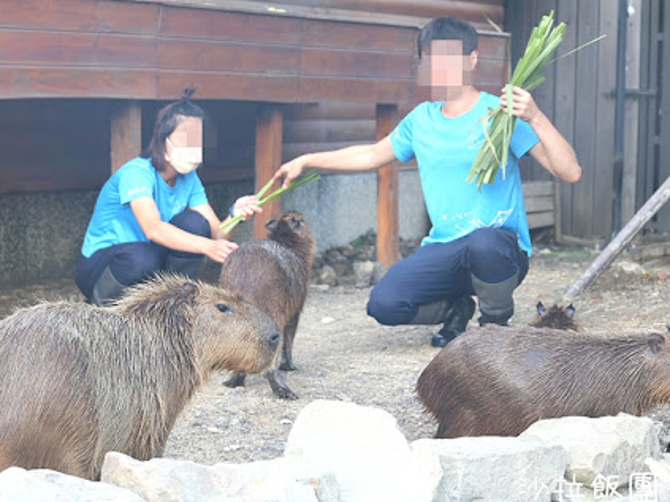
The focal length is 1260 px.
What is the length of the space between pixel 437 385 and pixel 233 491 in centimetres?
140

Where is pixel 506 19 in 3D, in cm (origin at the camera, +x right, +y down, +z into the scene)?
(154, -208, 1146)

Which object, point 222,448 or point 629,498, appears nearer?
point 629,498

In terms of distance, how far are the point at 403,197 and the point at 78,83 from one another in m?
4.46

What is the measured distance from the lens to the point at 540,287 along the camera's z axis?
27.2 ft

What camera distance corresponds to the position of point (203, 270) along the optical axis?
8212mm

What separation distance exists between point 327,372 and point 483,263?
2.81 ft

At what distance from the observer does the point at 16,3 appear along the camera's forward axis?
5.84m

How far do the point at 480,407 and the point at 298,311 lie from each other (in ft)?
5.33

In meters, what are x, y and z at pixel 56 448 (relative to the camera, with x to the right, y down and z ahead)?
(-0.76, 0.54, 3.43)

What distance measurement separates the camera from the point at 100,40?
6.30 meters

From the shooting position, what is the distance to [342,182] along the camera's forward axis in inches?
380

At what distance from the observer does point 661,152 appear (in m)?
10.8

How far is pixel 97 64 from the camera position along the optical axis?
6.30 metres

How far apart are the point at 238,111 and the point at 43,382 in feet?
18.6

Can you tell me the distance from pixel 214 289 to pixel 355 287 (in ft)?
13.5

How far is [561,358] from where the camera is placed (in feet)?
13.5

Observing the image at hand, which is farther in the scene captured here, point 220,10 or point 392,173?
point 392,173

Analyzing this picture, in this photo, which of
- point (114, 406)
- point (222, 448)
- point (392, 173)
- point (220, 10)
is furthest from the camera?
point (392, 173)

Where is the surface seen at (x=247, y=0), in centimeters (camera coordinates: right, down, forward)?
(-60, -171, 862)

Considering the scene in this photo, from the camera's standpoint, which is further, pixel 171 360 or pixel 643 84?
pixel 643 84

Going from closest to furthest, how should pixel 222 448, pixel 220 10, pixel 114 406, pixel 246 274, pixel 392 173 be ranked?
1. pixel 114 406
2. pixel 222 448
3. pixel 246 274
4. pixel 220 10
5. pixel 392 173

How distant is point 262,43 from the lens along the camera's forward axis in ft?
24.0
